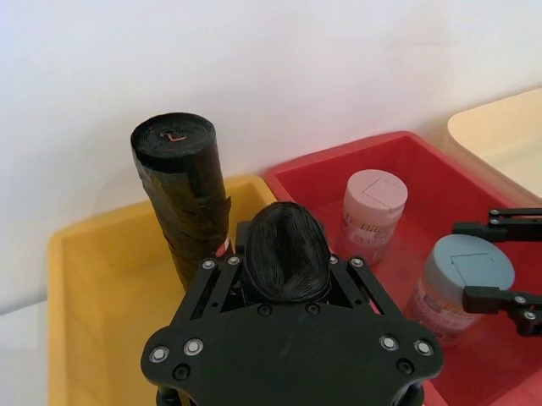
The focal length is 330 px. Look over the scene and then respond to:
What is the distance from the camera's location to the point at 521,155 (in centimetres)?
47.5

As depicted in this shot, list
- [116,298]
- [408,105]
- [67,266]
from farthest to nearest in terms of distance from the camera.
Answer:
[408,105] → [116,298] → [67,266]

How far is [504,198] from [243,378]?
31.0cm

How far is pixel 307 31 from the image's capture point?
0.857 ft

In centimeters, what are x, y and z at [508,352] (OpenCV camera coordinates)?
(19.9, 12.4, 27.5)

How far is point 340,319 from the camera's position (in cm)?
11.0

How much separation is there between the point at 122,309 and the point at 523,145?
569 mm

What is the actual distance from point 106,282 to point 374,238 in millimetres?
251

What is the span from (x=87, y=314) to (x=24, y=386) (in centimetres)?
6.4

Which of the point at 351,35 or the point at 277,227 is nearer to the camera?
the point at 277,227

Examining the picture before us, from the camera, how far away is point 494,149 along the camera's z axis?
465mm

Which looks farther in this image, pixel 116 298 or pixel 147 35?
pixel 116 298

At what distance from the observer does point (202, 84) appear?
0.252 meters

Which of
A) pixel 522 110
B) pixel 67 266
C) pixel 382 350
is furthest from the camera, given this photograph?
pixel 522 110

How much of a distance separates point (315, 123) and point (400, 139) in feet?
0.380

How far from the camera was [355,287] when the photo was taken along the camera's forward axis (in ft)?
0.455

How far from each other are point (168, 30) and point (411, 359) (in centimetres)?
22.9

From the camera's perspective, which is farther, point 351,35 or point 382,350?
point 351,35

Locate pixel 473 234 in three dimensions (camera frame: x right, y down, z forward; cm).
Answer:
(14.6, 2.2, 23.8)

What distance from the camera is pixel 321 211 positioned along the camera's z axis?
15.02 inches

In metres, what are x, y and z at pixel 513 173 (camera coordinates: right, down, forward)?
(0.331, -0.041, 0.448)

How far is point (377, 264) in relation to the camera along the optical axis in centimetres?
33.3

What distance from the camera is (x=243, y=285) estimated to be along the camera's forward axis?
0.471 feet
